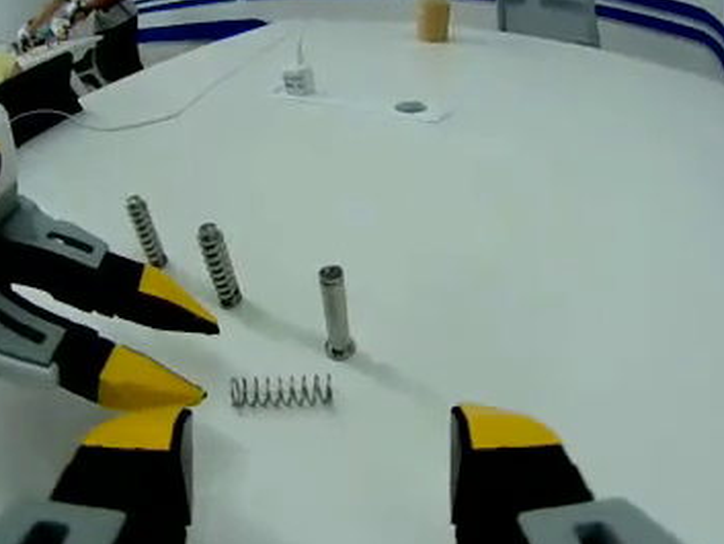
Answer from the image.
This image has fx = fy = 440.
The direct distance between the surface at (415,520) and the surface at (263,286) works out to seven inches.
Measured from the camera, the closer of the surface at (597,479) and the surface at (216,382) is the surface at (597,479).
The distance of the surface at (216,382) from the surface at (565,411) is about seven inches.
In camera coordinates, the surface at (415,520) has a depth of six inches.
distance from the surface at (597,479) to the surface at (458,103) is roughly eighteen inches
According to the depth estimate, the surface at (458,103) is twenty inches from the camera.
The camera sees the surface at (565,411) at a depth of eight inches.
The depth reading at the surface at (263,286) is eleven inches.
